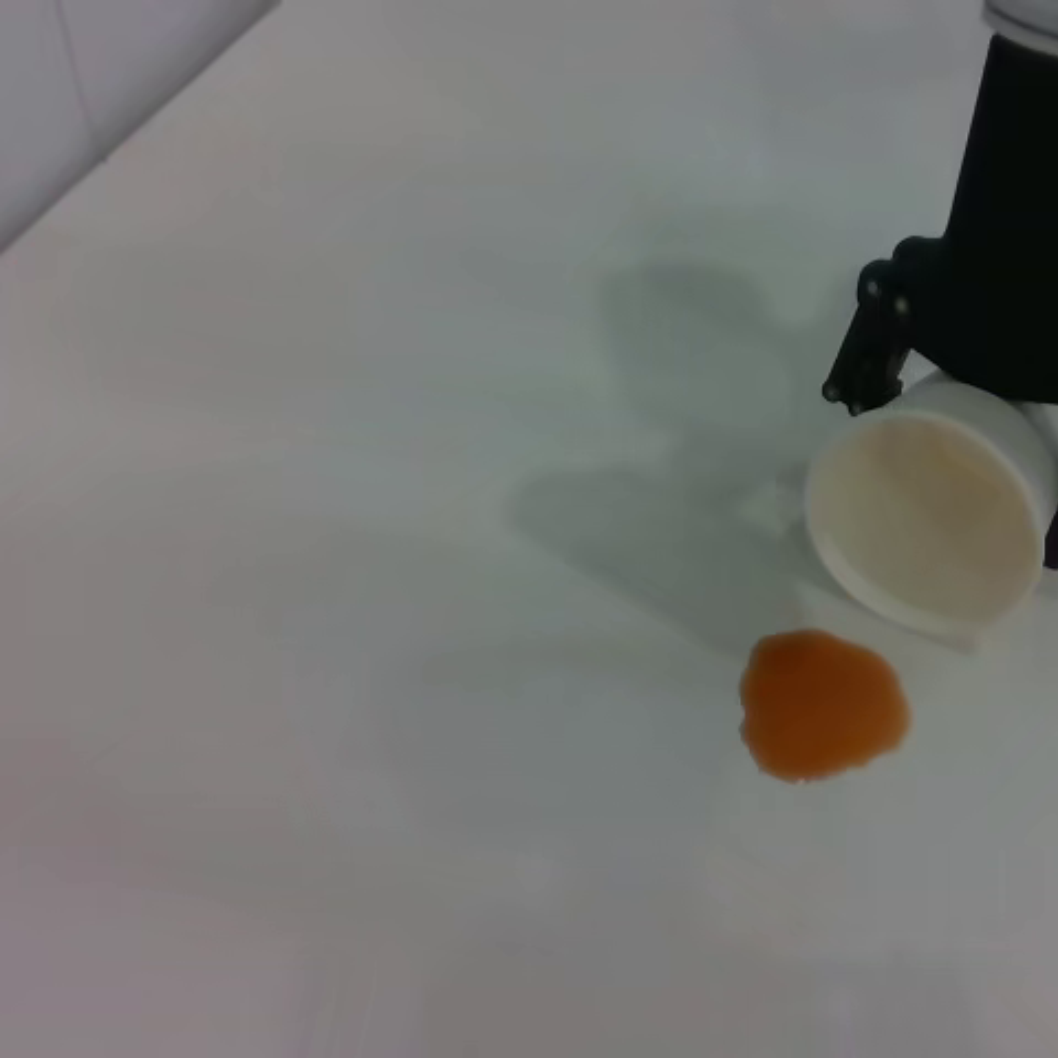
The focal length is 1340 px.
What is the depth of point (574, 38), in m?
0.67
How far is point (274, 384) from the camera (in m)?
0.46
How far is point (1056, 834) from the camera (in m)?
0.36
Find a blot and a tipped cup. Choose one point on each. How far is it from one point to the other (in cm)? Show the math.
Blot: at (821, 702), depth ≈ 38.5 cm
Tipped cup: at (926, 514), depth ≈ 40.2 cm
Difference across the image ≈ 6.4 cm
Depth difference = 40.2 − 38.5 = 1.7 cm
Total distance = √(difference across the image² + depth difference²) = √(6.4² + 1.7²) = 6.6 cm
